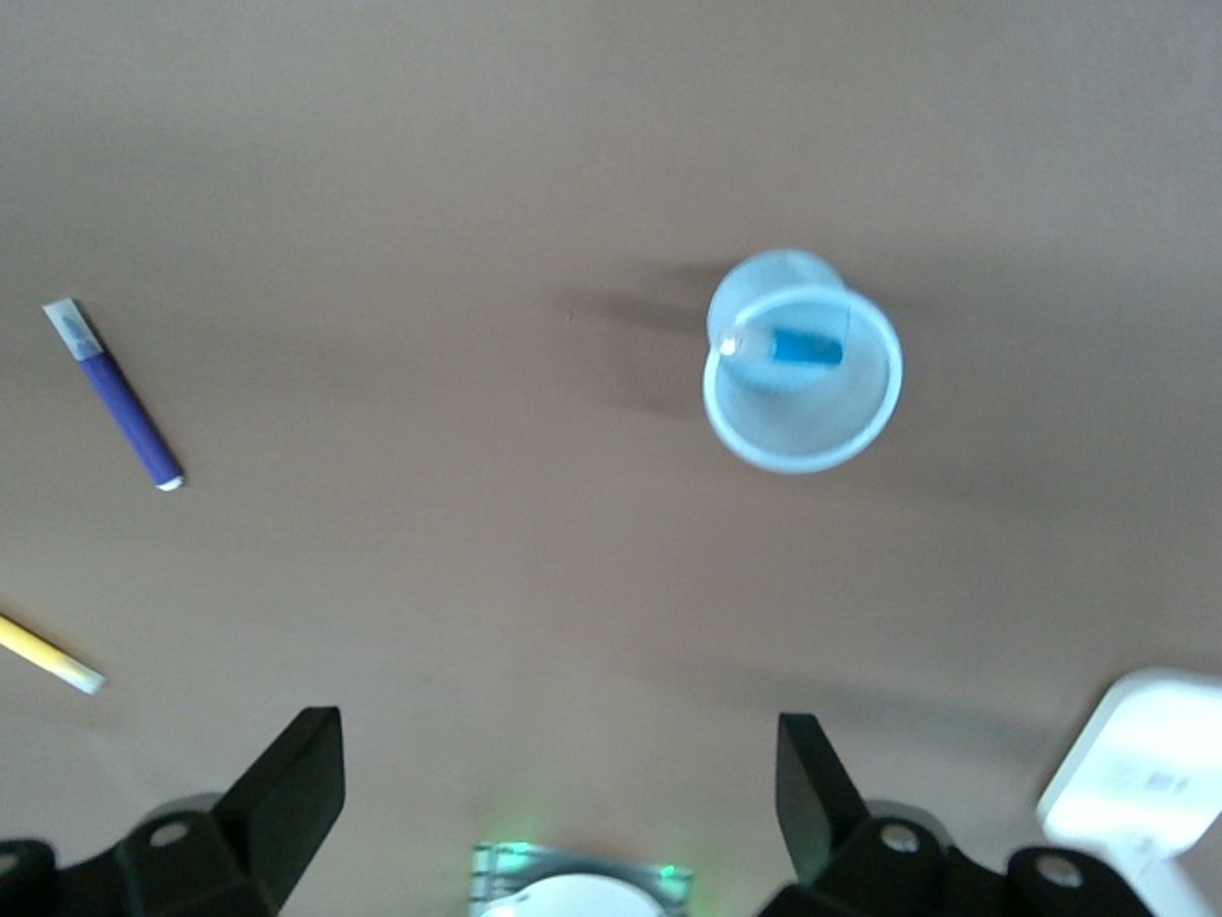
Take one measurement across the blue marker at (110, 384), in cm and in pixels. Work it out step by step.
Real size: about 13.1 cm
Endpoints: (58, 302), (176, 487)
Apparent size = sqrt((176 - 58)^2 + (487 - 302)^2) = 219 px
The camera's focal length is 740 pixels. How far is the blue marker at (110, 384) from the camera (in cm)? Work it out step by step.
Distance from the camera = focal length * real size / apparent size = 740 * 13.1 / 219 = 44.3 cm
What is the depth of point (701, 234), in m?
0.41
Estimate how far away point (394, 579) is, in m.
0.53
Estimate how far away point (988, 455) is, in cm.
45.5
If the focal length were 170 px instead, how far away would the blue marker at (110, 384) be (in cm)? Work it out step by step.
Distance from the camera = focal length * real size / apparent size = 170 * 13.1 / 219 = 10.2 cm
